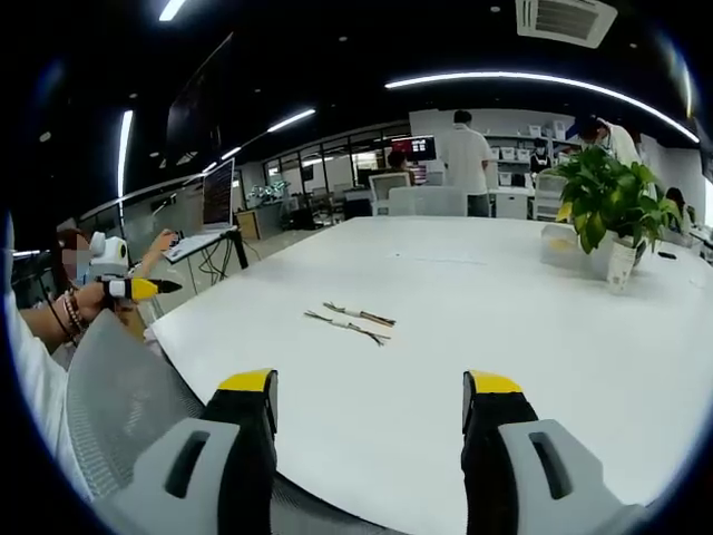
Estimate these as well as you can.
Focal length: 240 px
Prompt: Along the viewing direction, how far away is the surface at column 271, row 191, in m?
Response: 5.13m

Prompt: Distance of the surface at column 370, row 360 from the lens, in m?
Response: 0.31m

Prompt: Depth of the surface at column 428, row 85 from the viewer, in m?
Response: 3.48m

Prompt: How far away from the viewer does the surface at column 533, row 219 sit, in m?
Response: 2.27m

